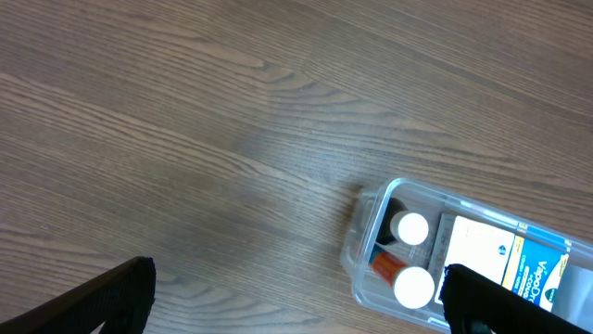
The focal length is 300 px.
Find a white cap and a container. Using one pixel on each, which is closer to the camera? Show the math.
White cap: at (414, 282), depth: about 25.0 cm
Container: at (575, 287), depth: about 37.3 cm
Depths: 25.0 < 37.3
Closer to the camera: white cap
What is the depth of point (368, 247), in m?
0.302
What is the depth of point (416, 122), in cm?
40.3
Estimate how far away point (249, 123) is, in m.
0.373
